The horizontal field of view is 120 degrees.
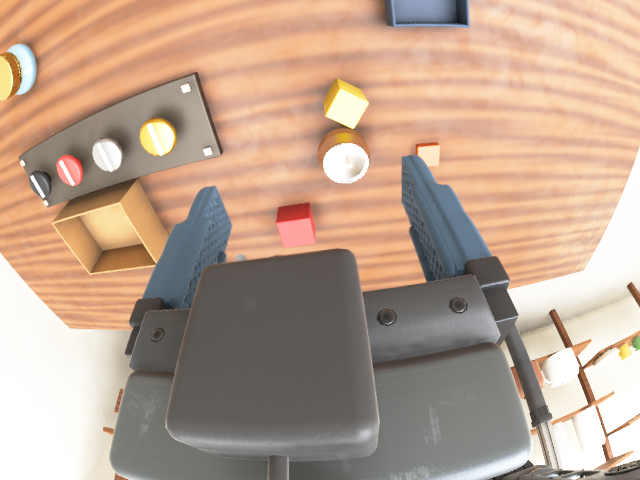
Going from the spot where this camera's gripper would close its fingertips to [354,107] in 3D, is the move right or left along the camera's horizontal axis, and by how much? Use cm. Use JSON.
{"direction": "right", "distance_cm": 3.6}

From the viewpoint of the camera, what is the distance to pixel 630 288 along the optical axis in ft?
6.359

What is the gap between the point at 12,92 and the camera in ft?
0.657

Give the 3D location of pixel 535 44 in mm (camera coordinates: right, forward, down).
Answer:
(247, 237, -224)

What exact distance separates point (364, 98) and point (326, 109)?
37 mm

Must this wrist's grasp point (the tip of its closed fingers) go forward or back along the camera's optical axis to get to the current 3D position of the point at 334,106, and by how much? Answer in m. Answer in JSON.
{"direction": "forward", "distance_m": 0.099}

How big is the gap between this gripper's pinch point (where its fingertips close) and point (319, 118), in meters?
0.188

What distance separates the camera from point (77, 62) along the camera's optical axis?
0.233m

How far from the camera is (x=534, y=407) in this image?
2.203 ft

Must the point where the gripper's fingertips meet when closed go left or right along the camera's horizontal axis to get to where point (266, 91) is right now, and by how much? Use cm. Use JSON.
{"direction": "left", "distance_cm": 5.1}

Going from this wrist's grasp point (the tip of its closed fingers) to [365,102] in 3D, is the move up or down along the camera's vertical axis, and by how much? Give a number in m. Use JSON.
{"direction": "up", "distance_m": 0.098}

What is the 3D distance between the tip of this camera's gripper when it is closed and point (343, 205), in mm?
238

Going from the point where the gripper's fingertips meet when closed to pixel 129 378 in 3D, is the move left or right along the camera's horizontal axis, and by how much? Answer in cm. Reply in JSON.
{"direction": "left", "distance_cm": 4.5}

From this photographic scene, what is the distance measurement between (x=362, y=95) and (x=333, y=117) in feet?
0.125

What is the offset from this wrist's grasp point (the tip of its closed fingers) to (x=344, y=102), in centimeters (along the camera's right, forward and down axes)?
(2.7, 9.6, -9.7)

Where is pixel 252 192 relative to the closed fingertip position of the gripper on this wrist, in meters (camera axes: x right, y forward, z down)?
(-0.079, 0.216, -0.034)

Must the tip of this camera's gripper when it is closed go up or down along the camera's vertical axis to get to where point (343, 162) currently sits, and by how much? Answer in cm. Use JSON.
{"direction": "up", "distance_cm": 5.4}

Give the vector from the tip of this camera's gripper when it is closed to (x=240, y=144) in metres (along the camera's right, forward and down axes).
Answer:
(-0.085, 0.172, -0.084)

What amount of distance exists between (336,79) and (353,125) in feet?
0.184

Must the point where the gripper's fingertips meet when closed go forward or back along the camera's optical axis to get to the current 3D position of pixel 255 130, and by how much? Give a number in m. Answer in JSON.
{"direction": "forward", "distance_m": 0.162}
